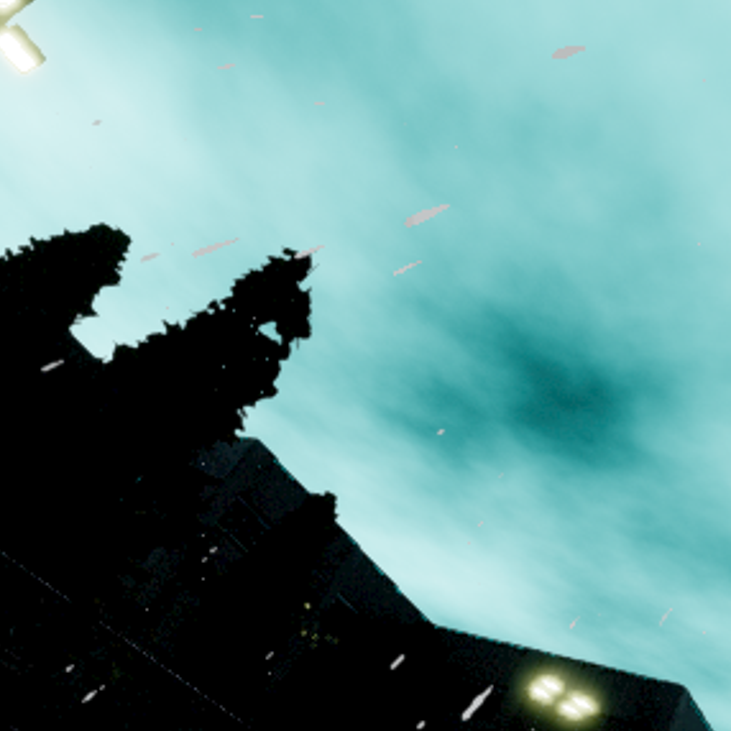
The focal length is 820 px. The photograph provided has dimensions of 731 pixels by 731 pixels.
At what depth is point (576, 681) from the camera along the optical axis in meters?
37.6

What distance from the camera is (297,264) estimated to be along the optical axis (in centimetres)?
2395

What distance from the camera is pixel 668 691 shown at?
34090 millimetres

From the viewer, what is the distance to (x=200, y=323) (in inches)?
876

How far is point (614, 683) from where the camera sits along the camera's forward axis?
36.3 metres

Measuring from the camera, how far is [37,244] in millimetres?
30538

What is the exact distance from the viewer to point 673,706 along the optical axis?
3339 centimetres
